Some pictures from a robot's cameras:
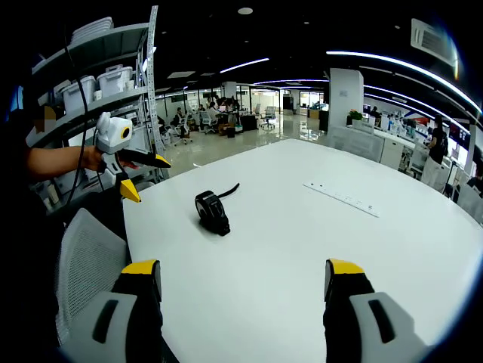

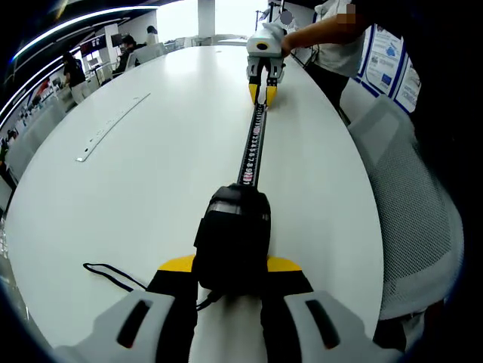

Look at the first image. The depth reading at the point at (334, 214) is 39.6 centimeters.
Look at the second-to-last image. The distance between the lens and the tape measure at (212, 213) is 35.1 centimeters.
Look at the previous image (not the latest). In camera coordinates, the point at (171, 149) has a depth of 408.2 centimeters.
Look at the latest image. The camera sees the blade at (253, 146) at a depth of 24.4 centimeters.
